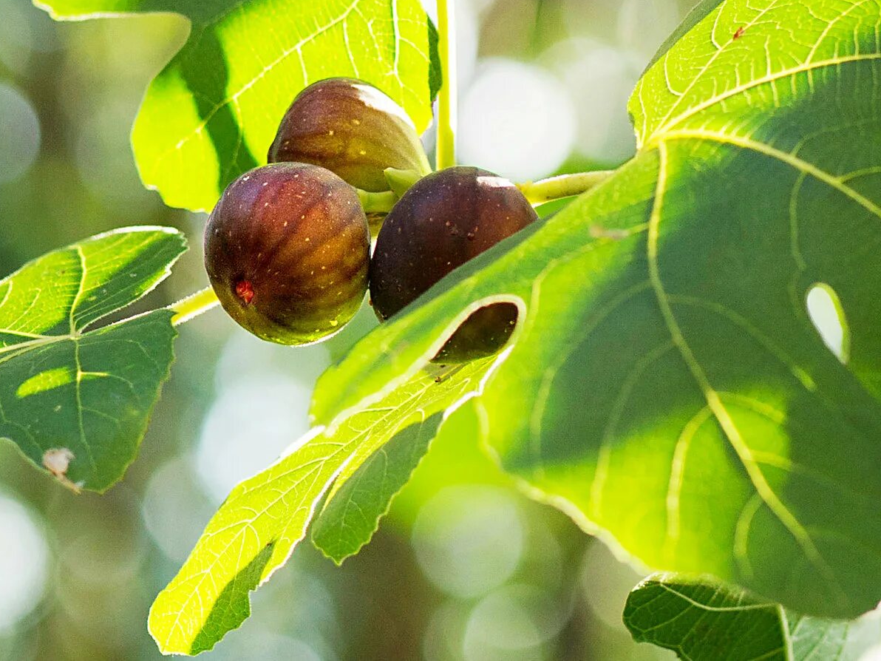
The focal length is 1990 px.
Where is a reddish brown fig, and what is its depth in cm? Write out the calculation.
Position in the image: (446, 245)
Edges: (434, 360), (465, 168)
Size in pixels = √((465 - 434)² + (360 - 168)²) = 194 px
Physical size ≈ 4.2 cm
Distance from the camera = focal length × physical size / size in pixels = 1990 × 4.2 / 194 = 43.1 cm
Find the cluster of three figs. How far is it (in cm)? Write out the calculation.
Position in the image: (330, 227)
Edges: (209, 223), (530, 223)
Size in pixels = 530 - 209 = 321 px
Physical size ≈ 7.1 cm
Distance from the camera = focal length × physical size / size in pixels = 1990 × 7.1 / 321 = 44.0 cm
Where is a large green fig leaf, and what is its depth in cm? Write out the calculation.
Position in the image: (301, 496)
Edges: (150, 633), (482, 363)
Size in pixels = √((482 - 150)² + (633 - 363)²) = 428 px
Physical size ≈ 10.3 cm
Distance from the camera = focal length × physical size / size in pixels = 1990 × 10.3 / 428 = 47.9 cm
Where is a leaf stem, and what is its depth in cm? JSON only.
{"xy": [443, 60], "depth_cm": 52.3}
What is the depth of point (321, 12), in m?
0.530
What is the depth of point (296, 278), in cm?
43.6
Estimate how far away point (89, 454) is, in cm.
39.7
